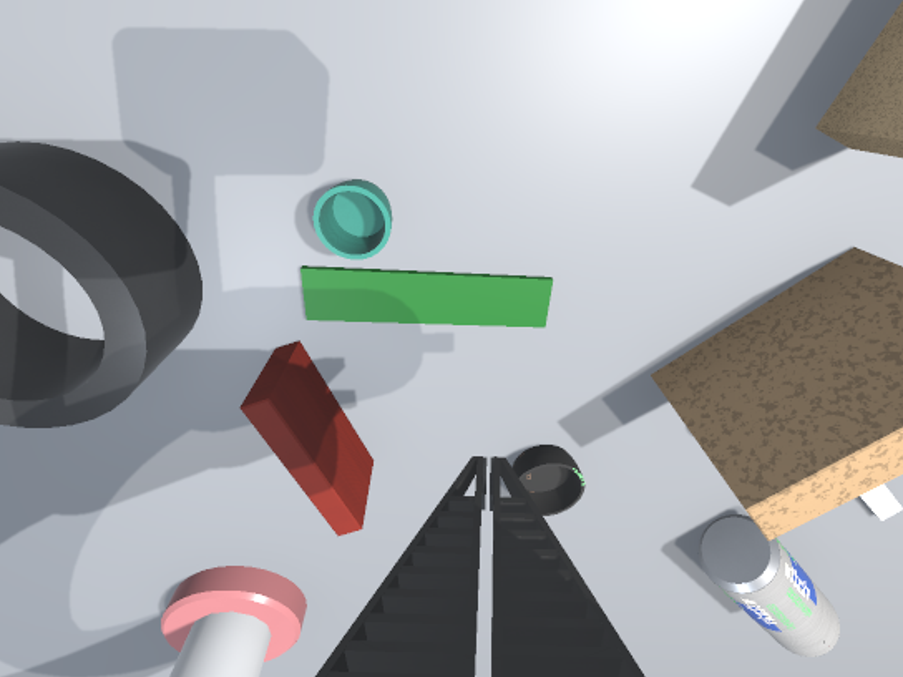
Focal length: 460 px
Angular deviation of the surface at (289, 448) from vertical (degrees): 89
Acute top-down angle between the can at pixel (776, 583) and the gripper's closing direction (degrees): 49
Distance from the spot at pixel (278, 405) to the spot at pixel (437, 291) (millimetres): 87
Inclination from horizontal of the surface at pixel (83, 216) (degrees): 90
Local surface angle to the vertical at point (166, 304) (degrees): 0
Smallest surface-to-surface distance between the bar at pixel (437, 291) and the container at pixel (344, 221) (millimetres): 14
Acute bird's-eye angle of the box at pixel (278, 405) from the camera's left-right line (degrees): 70
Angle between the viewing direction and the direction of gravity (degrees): 30
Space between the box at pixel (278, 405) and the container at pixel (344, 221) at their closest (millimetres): 61
